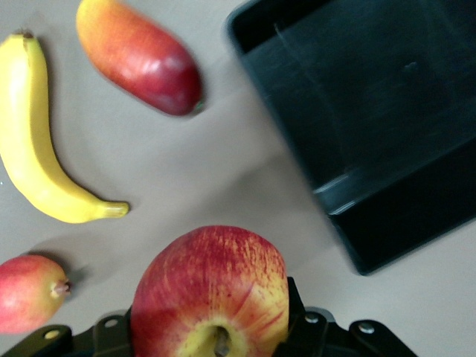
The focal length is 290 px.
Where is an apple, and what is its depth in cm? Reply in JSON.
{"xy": [212, 295], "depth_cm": 10.2}
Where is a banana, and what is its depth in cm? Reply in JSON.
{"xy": [33, 169], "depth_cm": 27.1}
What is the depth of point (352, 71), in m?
0.297
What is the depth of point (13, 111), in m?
0.255
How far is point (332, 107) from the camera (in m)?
0.307
